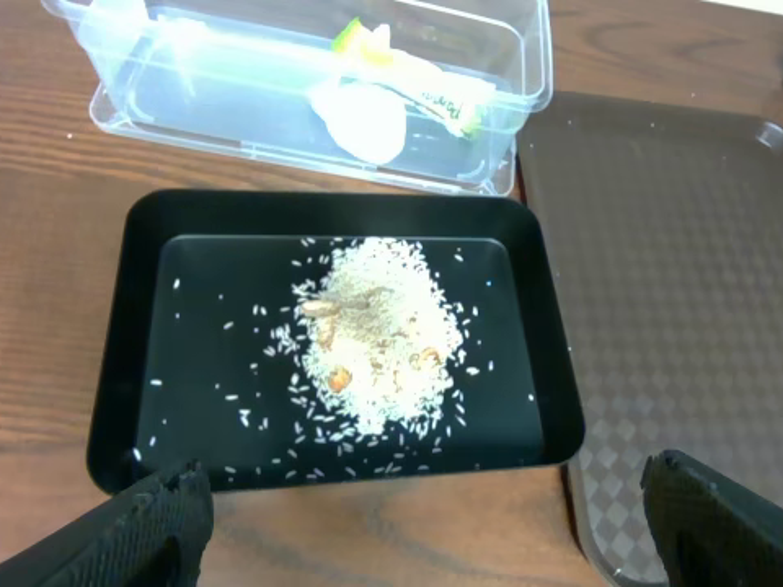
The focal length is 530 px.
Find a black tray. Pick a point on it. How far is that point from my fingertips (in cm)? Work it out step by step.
Where the fingertips would meet: at (418, 482), depth ≈ 9.5 cm
Black tray: at (211, 242), depth ≈ 36.6 cm
Ahead = object depth - fingertip depth = 36.6 - 9.5 = 27.1 cm
Right of the fingertips ≈ -14.6 cm
Down from the fingertips ≈ -7.0 cm
Straight-line distance = √(ahead² + right² + down²) = √(27.1² + (-14.6)² + (-7.0)²) = 31.6 cm
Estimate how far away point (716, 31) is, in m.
0.60
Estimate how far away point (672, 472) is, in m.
0.09
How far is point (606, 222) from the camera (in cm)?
43.9
